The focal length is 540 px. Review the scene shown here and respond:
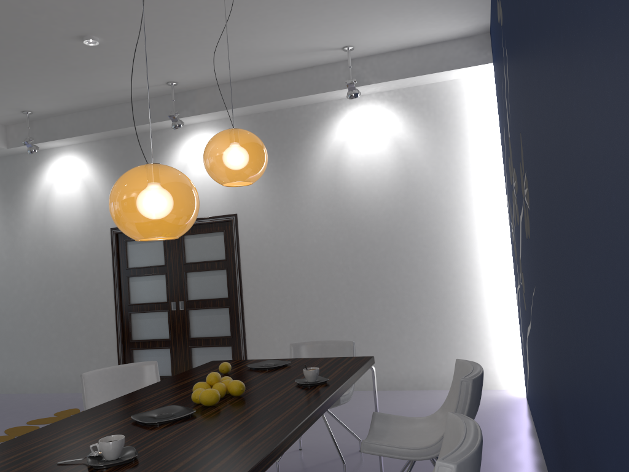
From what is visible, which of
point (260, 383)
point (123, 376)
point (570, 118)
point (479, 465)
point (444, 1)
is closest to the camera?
point (570, 118)

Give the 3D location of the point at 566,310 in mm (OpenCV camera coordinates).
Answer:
(855, 251, 1847)

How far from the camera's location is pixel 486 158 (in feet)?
18.2

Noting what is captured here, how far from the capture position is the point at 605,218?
3.73 feet

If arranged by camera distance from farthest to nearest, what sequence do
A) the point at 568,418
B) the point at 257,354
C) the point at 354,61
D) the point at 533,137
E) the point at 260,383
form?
the point at 257,354 → the point at 354,61 → the point at 260,383 → the point at 533,137 → the point at 568,418

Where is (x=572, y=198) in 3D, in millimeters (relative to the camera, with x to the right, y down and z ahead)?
(717, -105, 1511)

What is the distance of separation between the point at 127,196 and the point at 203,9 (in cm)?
286

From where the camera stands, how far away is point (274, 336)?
6.19m

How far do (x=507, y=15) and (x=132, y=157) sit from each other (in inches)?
199

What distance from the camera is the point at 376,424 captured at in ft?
9.67

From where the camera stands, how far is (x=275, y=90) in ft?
19.5

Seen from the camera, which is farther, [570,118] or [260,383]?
[260,383]

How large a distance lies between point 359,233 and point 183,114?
246 cm

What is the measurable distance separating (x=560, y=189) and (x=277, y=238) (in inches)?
183

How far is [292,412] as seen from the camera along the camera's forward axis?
221cm

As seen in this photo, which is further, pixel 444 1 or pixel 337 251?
pixel 337 251

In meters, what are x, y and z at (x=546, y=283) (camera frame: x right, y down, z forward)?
(1.01, 0.21, 2.38)

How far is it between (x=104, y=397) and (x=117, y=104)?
13.5ft

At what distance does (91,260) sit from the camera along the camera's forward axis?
6.97m

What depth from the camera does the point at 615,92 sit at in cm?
97

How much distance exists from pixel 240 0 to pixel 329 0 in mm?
715

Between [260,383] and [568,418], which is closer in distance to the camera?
[568,418]

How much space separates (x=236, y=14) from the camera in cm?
452
